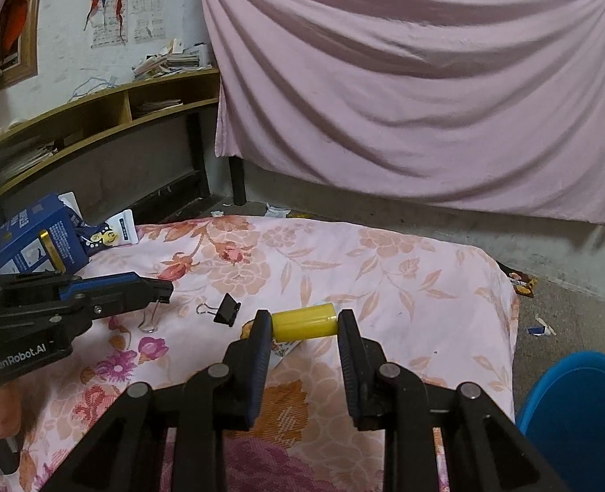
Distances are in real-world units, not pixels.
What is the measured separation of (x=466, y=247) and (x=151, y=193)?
1.392 metres

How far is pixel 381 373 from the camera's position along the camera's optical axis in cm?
7.3

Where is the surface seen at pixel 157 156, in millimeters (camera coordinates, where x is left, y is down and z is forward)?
(748, -465, 1209)

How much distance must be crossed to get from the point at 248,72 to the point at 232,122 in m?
0.241

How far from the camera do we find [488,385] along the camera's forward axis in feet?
0.414

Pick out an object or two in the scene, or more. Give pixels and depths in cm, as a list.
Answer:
- yellow cylinder [304,322]: 11.7 cm
- floral bedsheet [395,272]: 22.6 cm

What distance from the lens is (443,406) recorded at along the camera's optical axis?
0.062 m

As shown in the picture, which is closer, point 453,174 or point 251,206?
point 453,174

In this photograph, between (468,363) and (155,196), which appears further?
(155,196)

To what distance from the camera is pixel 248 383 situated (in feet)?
0.240

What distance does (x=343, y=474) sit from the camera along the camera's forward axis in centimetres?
9.7

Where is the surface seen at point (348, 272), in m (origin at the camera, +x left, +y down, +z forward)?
(-0.040, 0.023, 0.234)

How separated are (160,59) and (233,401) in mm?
1243

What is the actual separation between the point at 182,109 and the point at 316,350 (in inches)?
41.15

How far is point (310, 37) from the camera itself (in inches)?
30.73

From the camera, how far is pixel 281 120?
0.962m

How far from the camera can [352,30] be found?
2.324 feet

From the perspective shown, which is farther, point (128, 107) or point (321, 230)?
point (128, 107)
